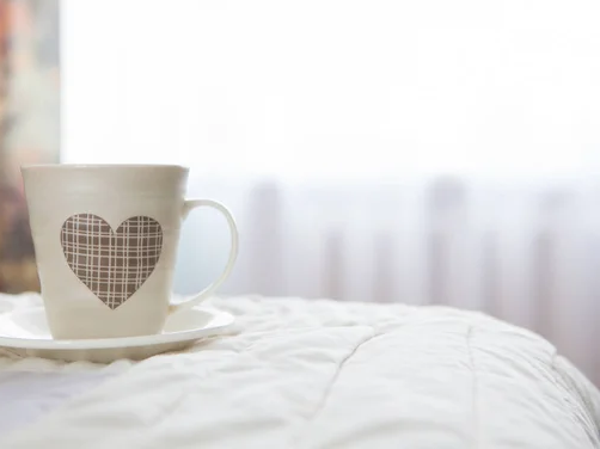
[INFO] range to the ceramic cup rim: 66.3 cm
[INFO] the white saucer or the mug handle in front: the white saucer
[INFO] est. distance the ceramic cup rim @ 104,166 to the white saucer @ 95,350: 10.2 cm
[INFO] depth of the point at 95,276: 66.7 cm
